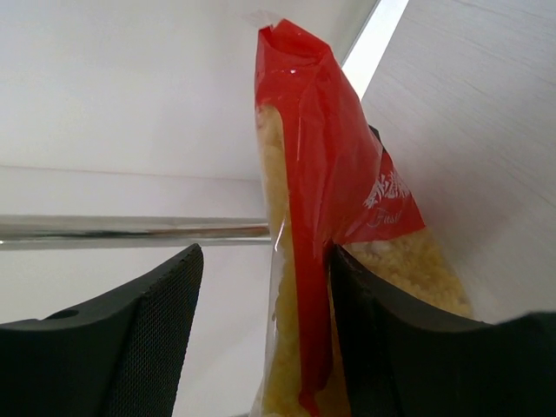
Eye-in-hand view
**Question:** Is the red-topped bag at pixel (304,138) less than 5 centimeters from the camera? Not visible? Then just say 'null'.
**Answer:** no

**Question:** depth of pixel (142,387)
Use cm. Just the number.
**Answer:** 8.2

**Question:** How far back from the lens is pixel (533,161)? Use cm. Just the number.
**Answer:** 16.1

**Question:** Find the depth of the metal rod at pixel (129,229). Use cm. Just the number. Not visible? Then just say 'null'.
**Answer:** 25.2

